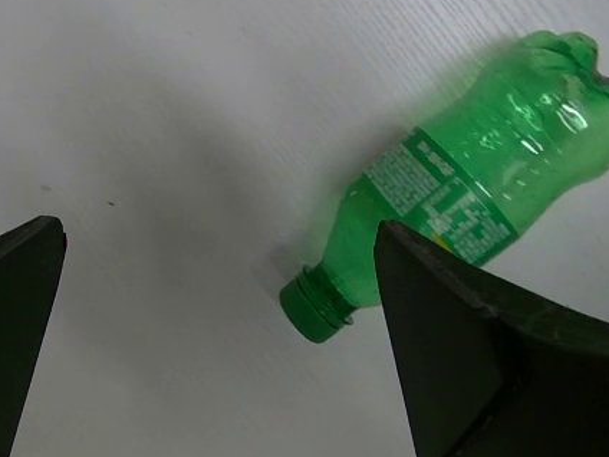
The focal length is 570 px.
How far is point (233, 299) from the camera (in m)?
0.287
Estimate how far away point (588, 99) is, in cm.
20.7
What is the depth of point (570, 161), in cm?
20.9
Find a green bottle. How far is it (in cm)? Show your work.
Position in the image: (542, 125)
Endpoints: (288, 315), (601, 76)
Size in pixels = sqrt((601 - 288)^2 + (315 - 76)^2) = 394 px
Actual size: about 15.8 cm
Depth = focal length * actual size / size in pixels = 570 * 15.8 / 394 = 22.9 cm
